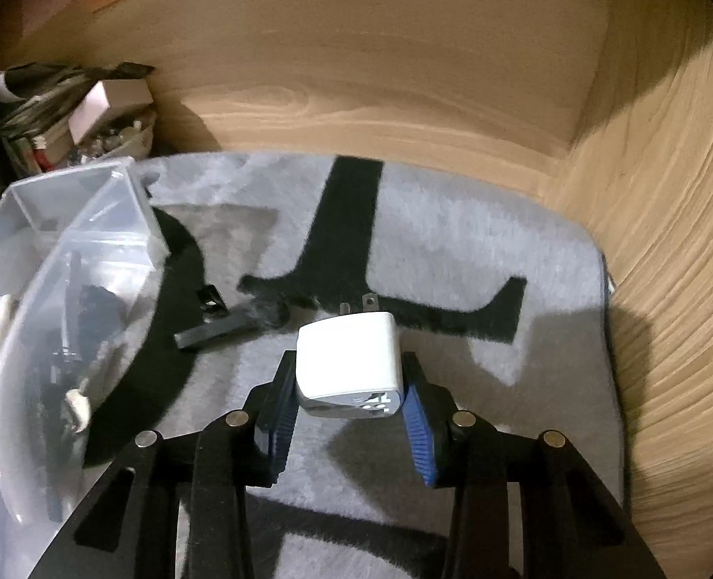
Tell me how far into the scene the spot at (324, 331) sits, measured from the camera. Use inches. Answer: 4.1 in
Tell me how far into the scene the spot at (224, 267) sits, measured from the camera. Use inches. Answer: 6.9 in
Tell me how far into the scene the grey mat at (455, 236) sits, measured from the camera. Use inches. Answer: 7.9 in
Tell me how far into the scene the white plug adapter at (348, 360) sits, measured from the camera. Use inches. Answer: 3.8 in
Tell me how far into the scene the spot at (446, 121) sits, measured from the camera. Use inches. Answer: 9.3 in
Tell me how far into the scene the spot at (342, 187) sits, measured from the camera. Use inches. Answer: 8.7 in
